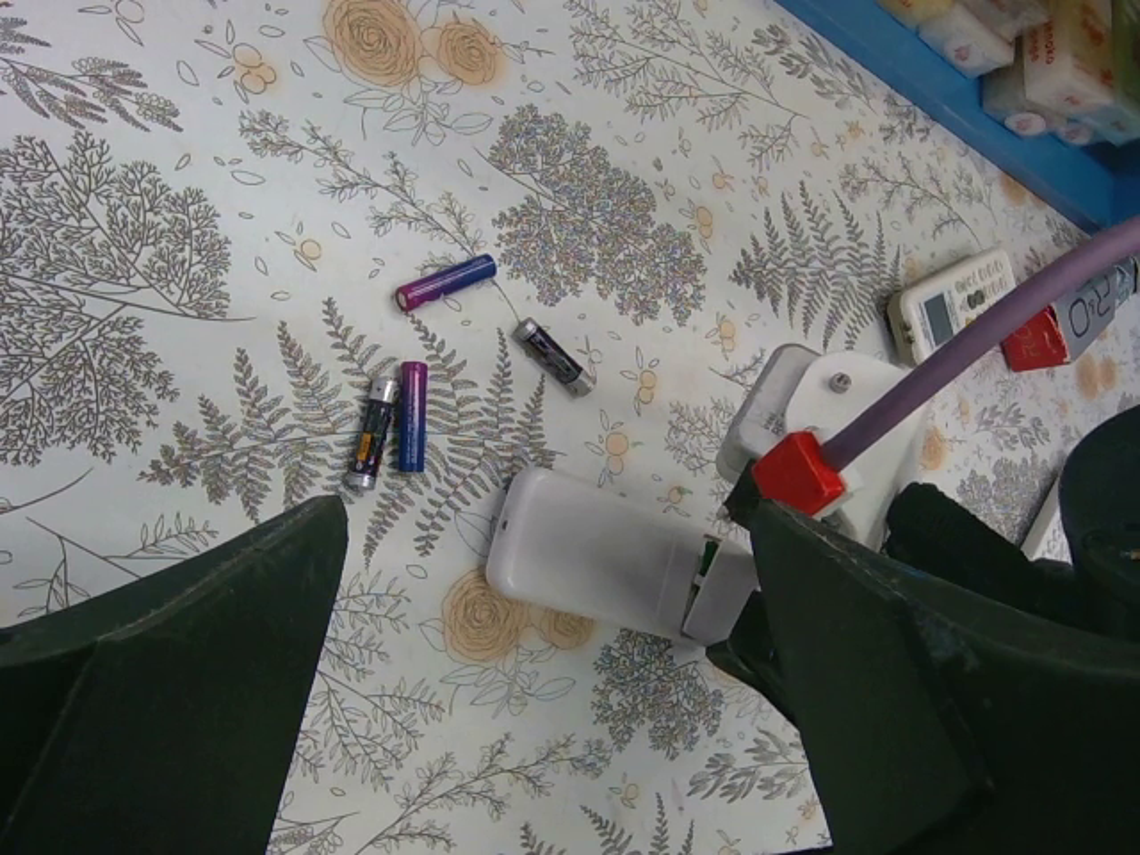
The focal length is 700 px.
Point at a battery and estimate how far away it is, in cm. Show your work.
Pixel: (382, 392)
Edges: (358, 488), (387, 378)
Size in pixels = √((387 - 358)² + (488 - 378)²) = 114 px
Physical size ≈ 4.2 cm
Distance = focal length × physical size / size in pixels = 700 × 4.2 / 114 = 25.8 cm
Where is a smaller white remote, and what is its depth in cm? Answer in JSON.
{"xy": [928, 312], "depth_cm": 42.5}
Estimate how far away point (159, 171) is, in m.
0.235
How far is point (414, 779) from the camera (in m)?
0.270
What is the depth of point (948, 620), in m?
0.082
